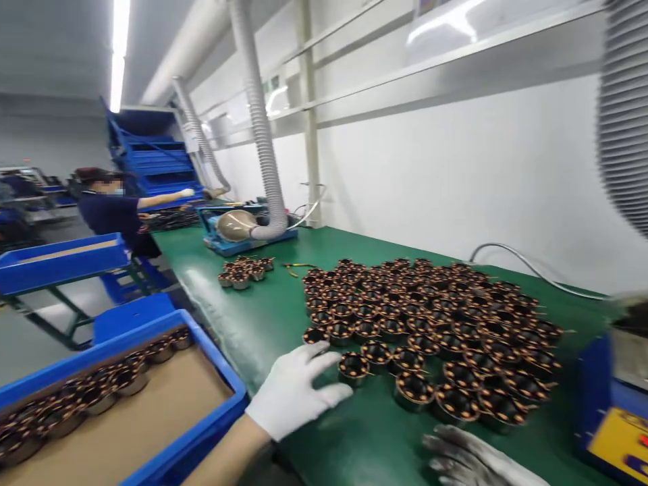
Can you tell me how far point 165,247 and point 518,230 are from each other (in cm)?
164.5

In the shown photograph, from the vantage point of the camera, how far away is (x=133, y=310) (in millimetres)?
932

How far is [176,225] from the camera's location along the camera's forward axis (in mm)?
1356

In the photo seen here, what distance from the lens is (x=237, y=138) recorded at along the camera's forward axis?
151.8cm

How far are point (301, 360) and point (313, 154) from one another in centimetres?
102.3

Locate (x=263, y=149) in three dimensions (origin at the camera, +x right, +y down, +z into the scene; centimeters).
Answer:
(-23.4, -48.3, 82.1)

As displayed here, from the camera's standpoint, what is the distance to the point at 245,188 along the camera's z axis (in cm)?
178.3

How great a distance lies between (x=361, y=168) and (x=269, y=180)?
433mm

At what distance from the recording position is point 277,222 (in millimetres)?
800

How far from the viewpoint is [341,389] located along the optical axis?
29.0 cm

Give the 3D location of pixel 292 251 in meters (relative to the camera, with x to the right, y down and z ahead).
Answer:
(-0.172, 0.062, 1.129)

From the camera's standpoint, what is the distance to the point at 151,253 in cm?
191.3

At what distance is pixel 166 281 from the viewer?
1.845m

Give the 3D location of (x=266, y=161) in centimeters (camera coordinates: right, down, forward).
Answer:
(-22.6, -42.5, 83.3)

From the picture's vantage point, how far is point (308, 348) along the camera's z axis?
339 millimetres
